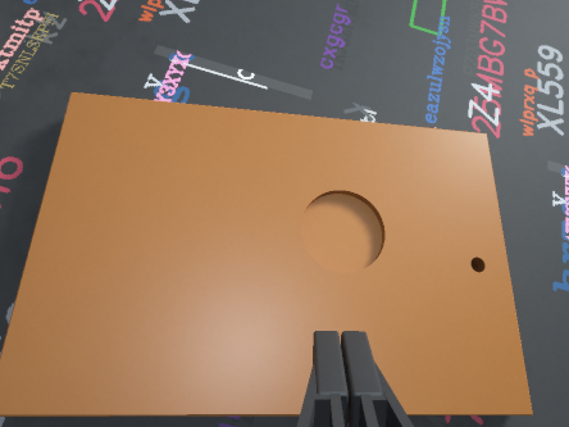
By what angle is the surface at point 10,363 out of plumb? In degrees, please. 90 degrees
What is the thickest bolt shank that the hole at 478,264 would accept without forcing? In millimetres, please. 6 mm
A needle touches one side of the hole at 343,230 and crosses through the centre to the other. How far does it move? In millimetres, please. 31 mm
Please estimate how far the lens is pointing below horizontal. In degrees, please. 69 degrees
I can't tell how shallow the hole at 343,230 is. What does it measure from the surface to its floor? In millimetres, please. 4 mm
